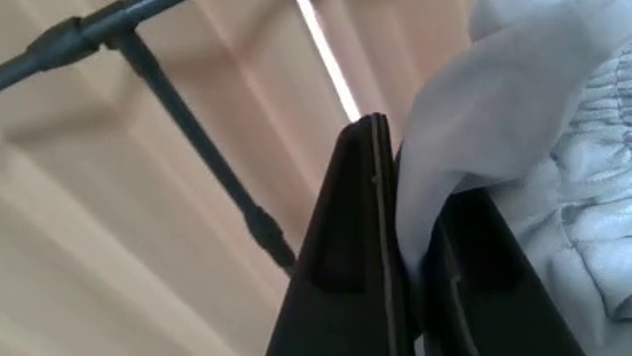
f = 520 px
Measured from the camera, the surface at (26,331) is 90.3 cm away.
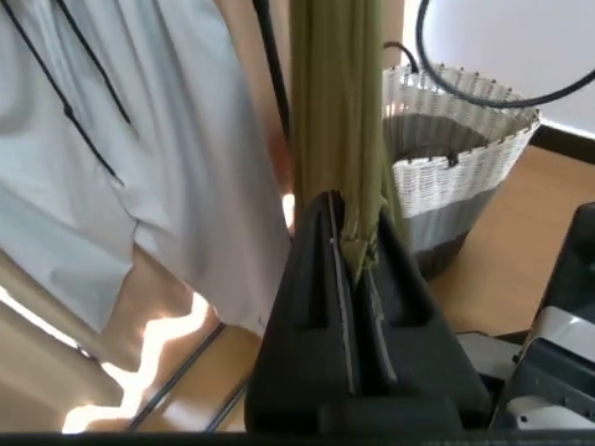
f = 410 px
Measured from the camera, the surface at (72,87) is 40.8 cm away.
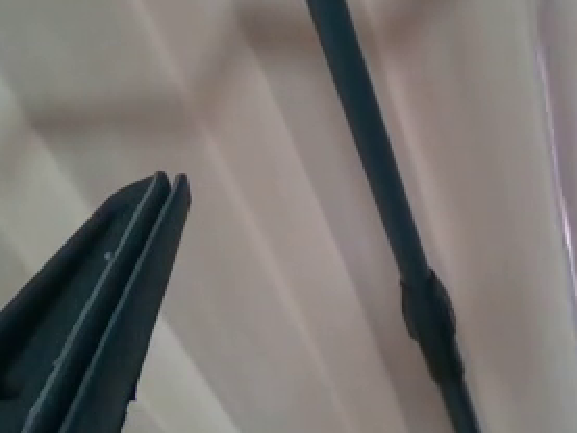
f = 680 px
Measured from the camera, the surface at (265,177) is 58.1 cm away.
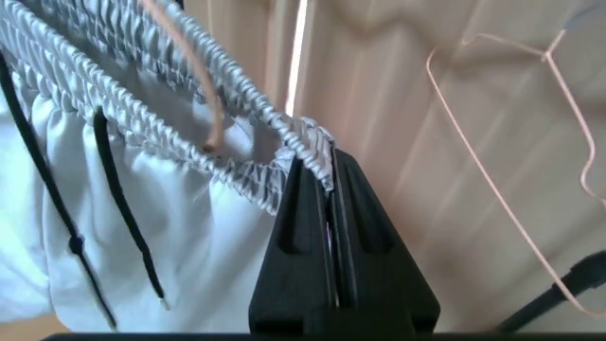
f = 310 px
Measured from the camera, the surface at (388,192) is 75.7 cm away.
